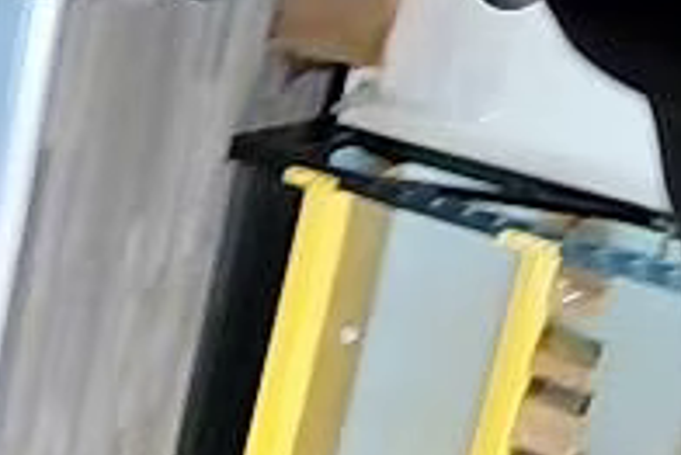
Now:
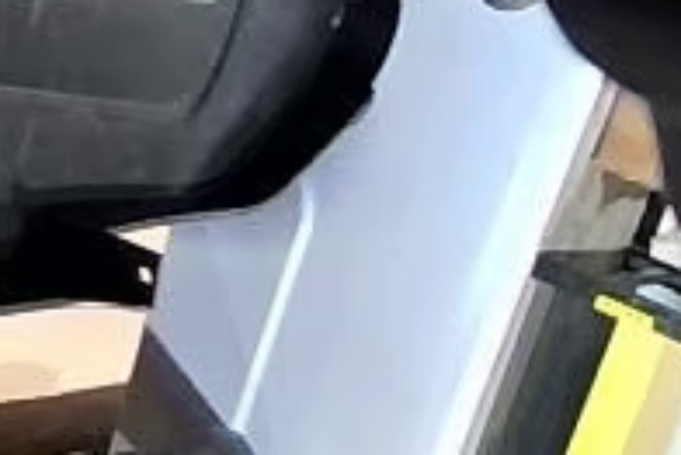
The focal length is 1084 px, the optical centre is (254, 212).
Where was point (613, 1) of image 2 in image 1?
on the gripper
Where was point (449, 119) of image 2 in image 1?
out of view
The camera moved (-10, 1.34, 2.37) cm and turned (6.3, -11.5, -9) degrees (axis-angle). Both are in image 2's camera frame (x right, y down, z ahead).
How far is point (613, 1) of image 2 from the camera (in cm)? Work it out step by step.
Same point in image 1: it moves with the camera, so can't triangulate
Depth ≈ 6.6 cm
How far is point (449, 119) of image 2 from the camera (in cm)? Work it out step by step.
Same point in image 1: out of view, so can't triangulate
Depth ≈ 41.5 cm
